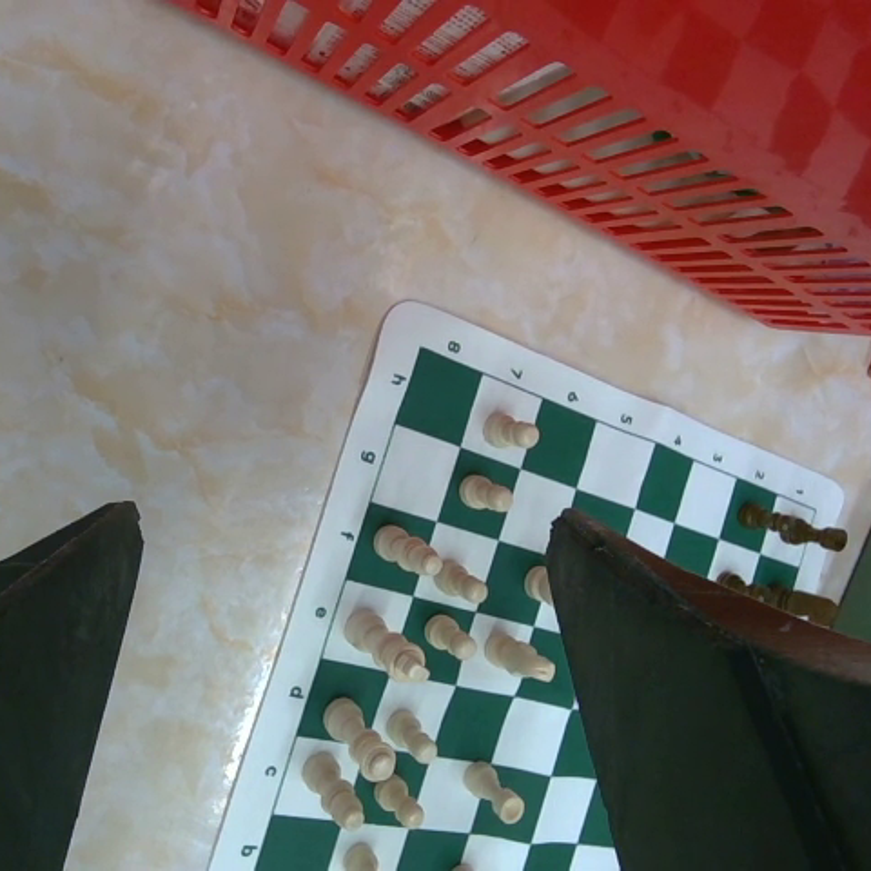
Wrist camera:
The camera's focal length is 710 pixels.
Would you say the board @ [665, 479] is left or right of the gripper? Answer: right
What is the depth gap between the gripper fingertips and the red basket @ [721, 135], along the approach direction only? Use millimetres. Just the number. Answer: 136
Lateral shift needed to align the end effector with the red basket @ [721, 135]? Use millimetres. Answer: right: 120
